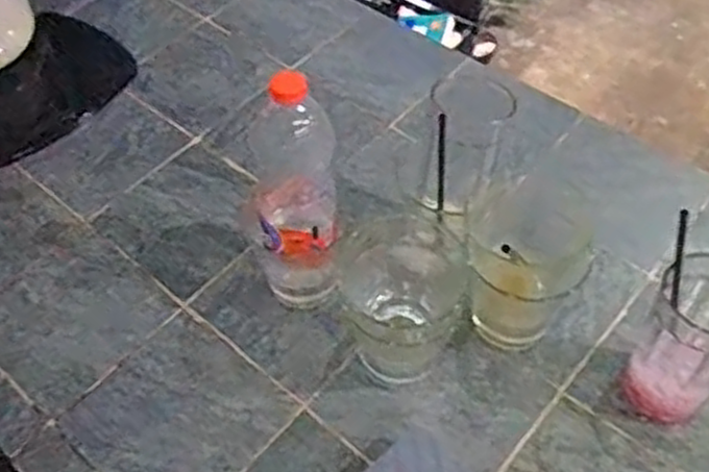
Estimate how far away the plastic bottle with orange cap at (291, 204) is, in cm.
63.4
